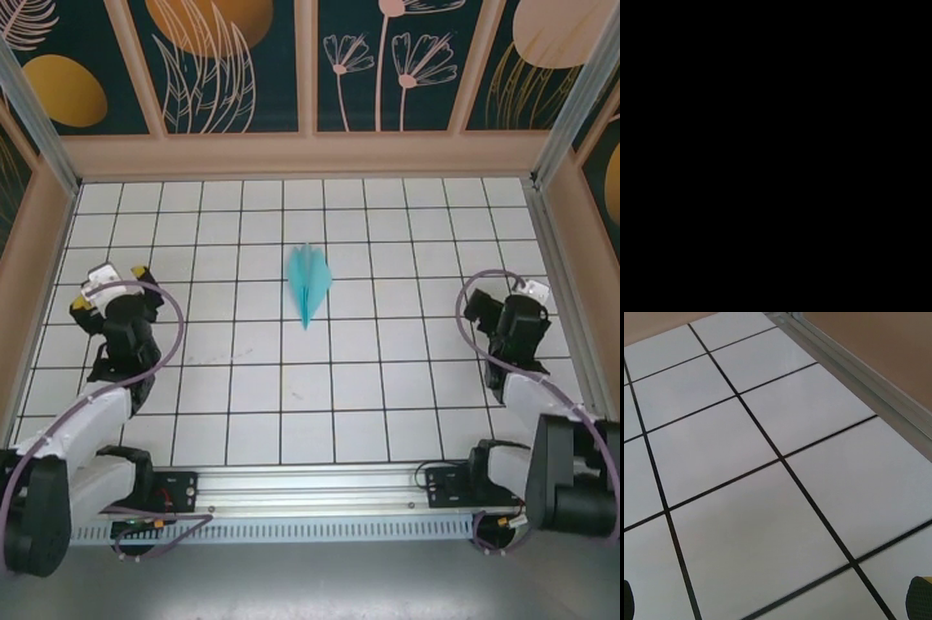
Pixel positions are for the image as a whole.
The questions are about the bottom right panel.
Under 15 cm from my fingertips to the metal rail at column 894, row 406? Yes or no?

No.

